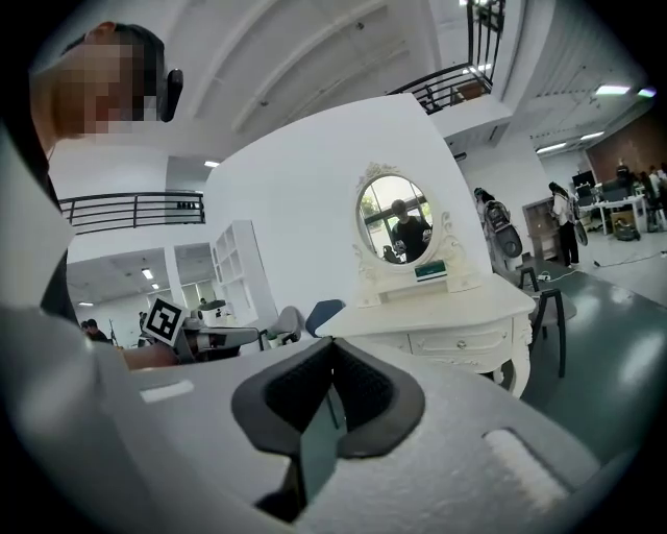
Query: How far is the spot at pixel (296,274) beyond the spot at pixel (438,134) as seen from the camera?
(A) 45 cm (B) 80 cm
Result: B
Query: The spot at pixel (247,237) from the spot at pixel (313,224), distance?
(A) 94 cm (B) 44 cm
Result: A
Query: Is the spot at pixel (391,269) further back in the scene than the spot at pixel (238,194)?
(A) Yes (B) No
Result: B
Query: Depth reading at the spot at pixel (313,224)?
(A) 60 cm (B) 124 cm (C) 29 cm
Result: B
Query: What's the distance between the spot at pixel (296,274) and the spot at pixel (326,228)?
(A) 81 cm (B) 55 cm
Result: B
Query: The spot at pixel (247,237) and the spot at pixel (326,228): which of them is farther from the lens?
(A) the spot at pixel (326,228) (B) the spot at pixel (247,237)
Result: B
